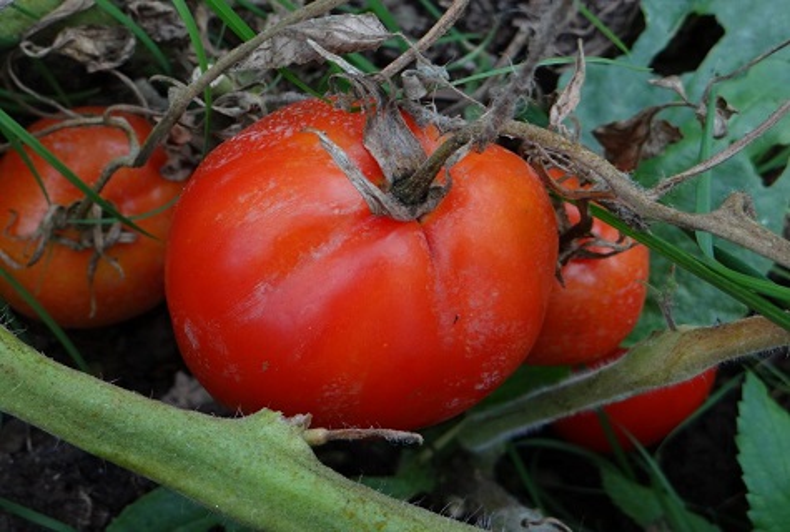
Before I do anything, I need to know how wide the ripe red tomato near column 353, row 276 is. 9.0 cm
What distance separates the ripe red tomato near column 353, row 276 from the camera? 38.4 cm
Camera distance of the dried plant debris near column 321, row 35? 41.0 cm
